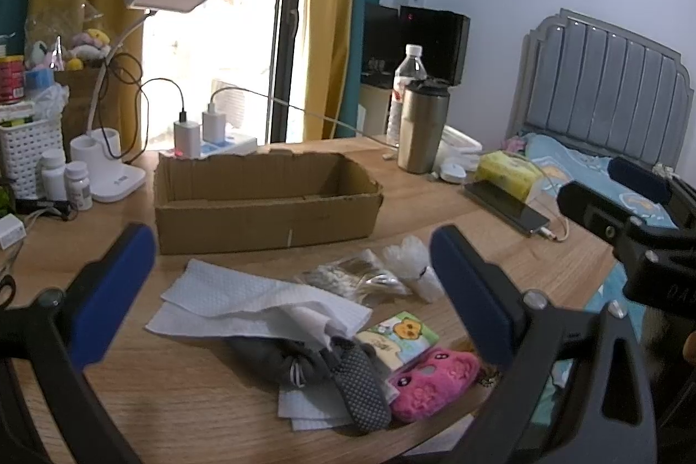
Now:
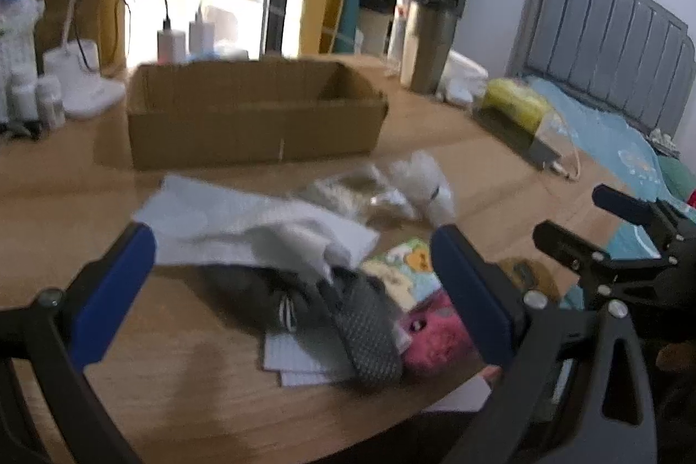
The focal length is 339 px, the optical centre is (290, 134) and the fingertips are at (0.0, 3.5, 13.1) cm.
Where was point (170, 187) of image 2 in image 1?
[194, 271]
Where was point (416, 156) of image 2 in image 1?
[406, 240]
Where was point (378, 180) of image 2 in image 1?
[373, 263]
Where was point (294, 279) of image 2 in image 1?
[301, 347]
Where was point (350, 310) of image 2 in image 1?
[347, 371]
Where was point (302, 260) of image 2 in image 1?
[308, 333]
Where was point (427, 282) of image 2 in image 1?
[412, 347]
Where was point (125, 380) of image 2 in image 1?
[162, 427]
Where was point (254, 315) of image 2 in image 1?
[269, 376]
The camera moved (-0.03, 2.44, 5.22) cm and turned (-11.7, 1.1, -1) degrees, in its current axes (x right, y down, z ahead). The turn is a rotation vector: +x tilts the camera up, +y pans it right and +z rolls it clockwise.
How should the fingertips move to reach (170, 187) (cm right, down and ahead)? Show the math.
In image 1: (194, 271)
Lens distortion: too large to triangulate
Depth ≈ 28.1 cm
Right of the camera ≈ -10.5 cm
Down from the camera ≈ 4.7 cm
From the fingertips = (right, down, depth) - fingertips = (-10.5, 4.7, 28.1) - (0.0, 3.5, 13.1) = (-10.5, 1.2, 15.0) cm
Between the fingers? no
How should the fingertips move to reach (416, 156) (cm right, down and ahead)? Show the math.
In image 1: (406, 240)
Lens distortion: too large to triangulate
Depth ≈ 28.5 cm
Right of the camera ≈ 11.2 cm
Down from the camera ≈ 1.9 cm
From the fingertips = (right, down, depth) - fingertips = (11.2, 1.9, 28.5) - (0.0, 3.5, 13.1) = (11.2, -1.6, 15.4) cm
Between the fingers? no
